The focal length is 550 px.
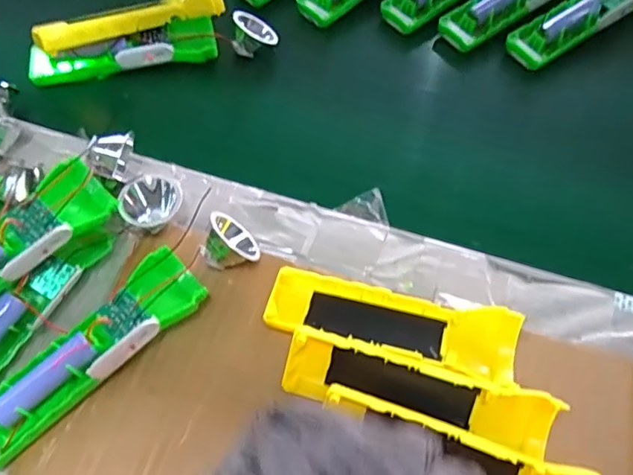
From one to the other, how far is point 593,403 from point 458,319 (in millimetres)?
100

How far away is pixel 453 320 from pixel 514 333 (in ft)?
0.131

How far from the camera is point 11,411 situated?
328 mm

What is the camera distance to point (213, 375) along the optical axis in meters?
0.361

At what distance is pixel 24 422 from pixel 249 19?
1.234 ft

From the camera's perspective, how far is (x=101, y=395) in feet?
1.156

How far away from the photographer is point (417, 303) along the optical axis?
0.371 metres

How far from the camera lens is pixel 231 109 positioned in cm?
56.2

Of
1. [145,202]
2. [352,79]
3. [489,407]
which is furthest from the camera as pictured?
[352,79]

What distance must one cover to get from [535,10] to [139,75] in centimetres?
38.1

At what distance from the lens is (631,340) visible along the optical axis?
383 mm

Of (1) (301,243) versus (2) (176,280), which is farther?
(1) (301,243)

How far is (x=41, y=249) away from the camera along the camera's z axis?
0.352m

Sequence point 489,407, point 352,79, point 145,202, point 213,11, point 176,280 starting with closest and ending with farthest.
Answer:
point 489,407, point 176,280, point 145,202, point 213,11, point 352,79

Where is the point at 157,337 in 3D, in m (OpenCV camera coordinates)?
(-0.107, 0.067, 0.371)

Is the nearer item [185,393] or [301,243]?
[185,393]

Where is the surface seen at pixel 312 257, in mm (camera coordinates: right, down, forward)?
(-3, 15, 411)

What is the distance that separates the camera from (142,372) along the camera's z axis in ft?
1.183

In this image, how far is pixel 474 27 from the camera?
0.520 m

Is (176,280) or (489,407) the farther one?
(176,280)

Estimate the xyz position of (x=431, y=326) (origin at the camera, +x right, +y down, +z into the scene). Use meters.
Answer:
(0.077, 0.059, 0.368)

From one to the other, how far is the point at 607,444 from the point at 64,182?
0.389 m

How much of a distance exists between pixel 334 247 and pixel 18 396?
226mm
